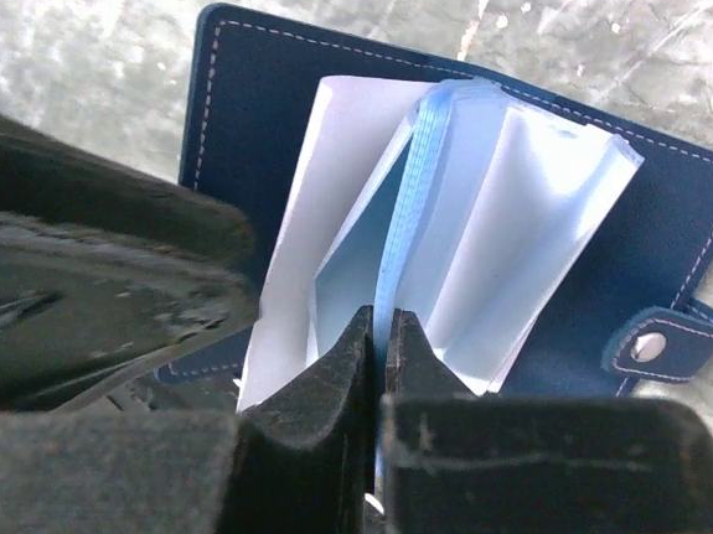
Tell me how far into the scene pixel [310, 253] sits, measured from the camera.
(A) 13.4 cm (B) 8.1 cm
A
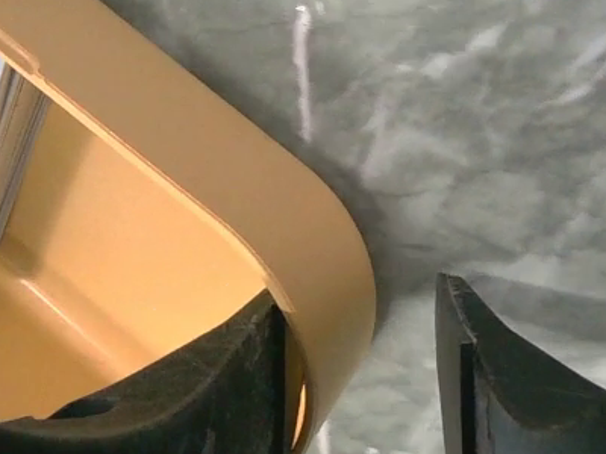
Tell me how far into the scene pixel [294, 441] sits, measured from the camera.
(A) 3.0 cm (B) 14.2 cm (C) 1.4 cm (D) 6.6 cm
B
